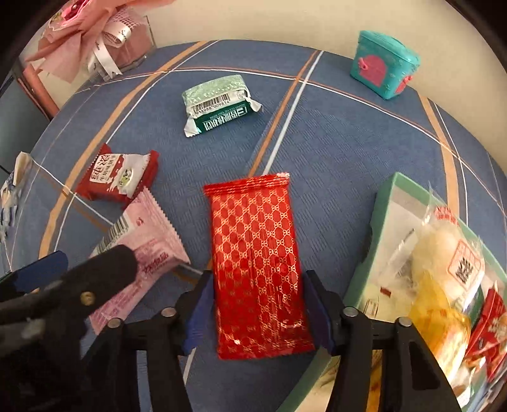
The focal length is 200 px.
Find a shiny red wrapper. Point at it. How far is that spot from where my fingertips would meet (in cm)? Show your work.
Where the fingertips would meet: pixel (258, 277), depth ≈ 12.9 cm
Shiny red wrapper: pixel (261, 319), depth ≈ 10.4 cm
Forward = object depth - fingertip depth = 10.4 - 12.9 = -2.5 cm
Right of the fingertips ≈ 0.2 cm
Down from the fingertips ≈ 2.0 cm
Straight-line distance = √(forward² + right² + down²) = √((-2.5)² + 0.2² + 2.0²) = 3.2 cm
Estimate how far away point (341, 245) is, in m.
0.13
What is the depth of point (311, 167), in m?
0.14
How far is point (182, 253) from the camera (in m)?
0.11
